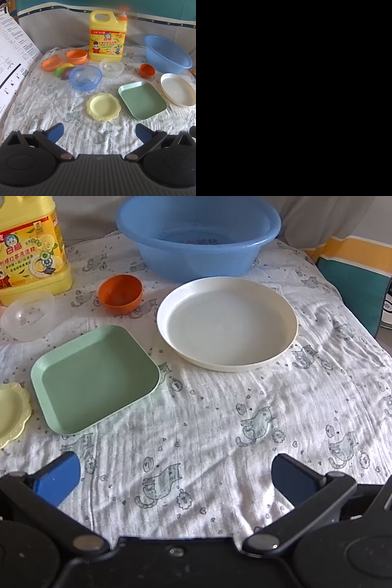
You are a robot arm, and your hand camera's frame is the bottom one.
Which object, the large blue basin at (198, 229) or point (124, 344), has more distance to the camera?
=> Farther: the large blue basin at (198, 229)
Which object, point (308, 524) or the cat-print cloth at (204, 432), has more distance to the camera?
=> Farther: the cat-print cloth at (204, 432)
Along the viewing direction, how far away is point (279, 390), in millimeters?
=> Depth: 332 millimeters.
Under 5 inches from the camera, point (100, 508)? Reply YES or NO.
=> NO
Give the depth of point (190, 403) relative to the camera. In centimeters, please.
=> It's 32.5 centimeters away.
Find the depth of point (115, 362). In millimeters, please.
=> Estimated at 364 millimeters.
